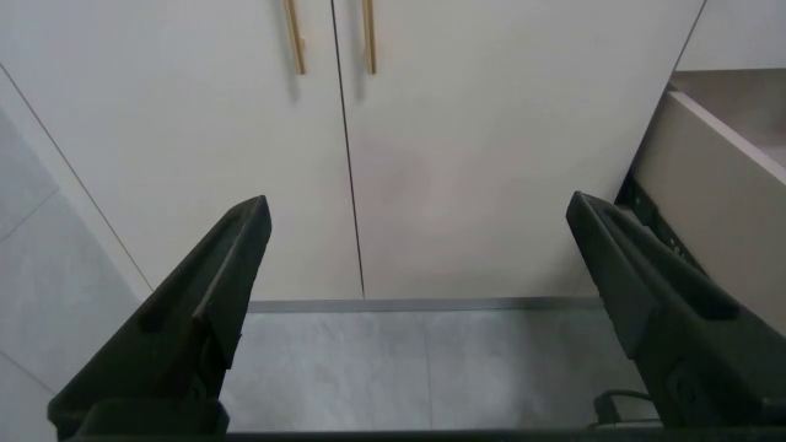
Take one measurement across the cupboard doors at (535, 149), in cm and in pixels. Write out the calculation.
True span ≈ 38.3 cm
Opposite edges: (350, 149), (636, 149)
Span in pixels = 636 - 350 = 286 px
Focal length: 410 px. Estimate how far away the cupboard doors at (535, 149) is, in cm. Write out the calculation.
Depth = focal length · true span / span in pixels = 410 · 38.3 / 286 = 54.9 cm
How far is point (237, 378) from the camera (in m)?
0.765
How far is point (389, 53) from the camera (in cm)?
44.9
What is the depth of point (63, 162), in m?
0.541
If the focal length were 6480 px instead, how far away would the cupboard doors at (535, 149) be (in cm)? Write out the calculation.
Depth = focal length · true span / span in pixels = 6480 · 38.3 / 286 = 867.8 cm
